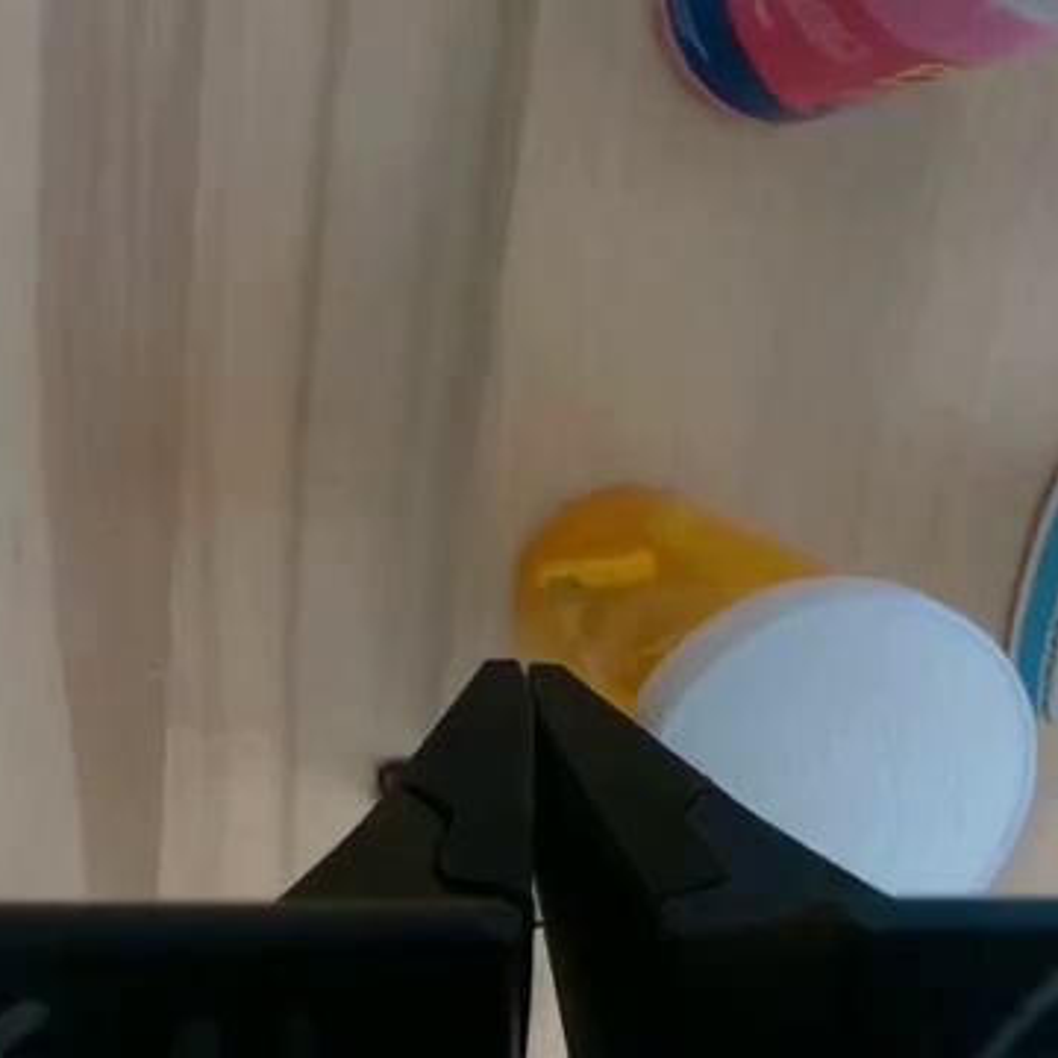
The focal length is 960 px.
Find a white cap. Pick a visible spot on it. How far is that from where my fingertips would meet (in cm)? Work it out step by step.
Where the fingertips would meet: at (537, 696), depth ≈ 10.9 cm
White cap: at (839, 700), depth ≈ 10.4 cm
Forward = object depth - fingertip depth = 10.4 - 10.9 = -0.5 cm
Right of the fingertips ≈ 3.3 cm
Down from the fingertips ≈ 0.0 cm
Total distance = sqrt(forward^2 + right^2 + down^2) = sqrt((-0.5)^2 + 3.3^2 + 0.0^2) = 3.3 cm
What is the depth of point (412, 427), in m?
0.20
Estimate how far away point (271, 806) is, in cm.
21.3
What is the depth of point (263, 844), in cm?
21.5
